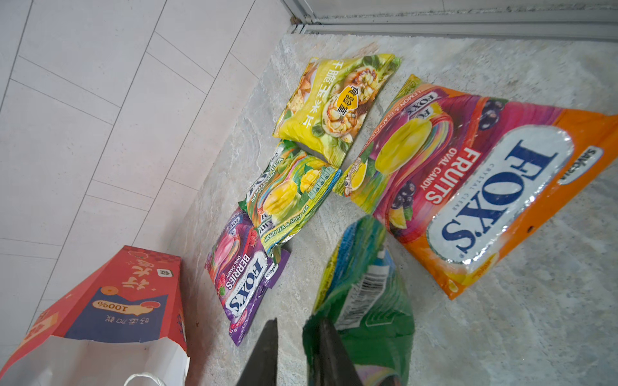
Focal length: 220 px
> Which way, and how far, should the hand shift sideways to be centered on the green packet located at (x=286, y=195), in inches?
left by 0.7 inches
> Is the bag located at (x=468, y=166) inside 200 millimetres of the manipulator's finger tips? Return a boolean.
true
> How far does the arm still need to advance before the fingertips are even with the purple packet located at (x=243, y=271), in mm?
167 millimetres
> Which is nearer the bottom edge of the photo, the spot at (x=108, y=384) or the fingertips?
the spot at (x=108, y=384)
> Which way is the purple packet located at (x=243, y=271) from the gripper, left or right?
left
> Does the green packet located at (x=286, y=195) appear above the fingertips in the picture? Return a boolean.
true
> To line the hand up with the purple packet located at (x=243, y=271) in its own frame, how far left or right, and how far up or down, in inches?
left by 3.2 inches / down by 4.9 inches
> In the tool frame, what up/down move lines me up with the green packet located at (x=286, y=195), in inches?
down by 0.9 inches
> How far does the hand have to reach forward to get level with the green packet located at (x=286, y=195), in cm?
18.2 centimetres
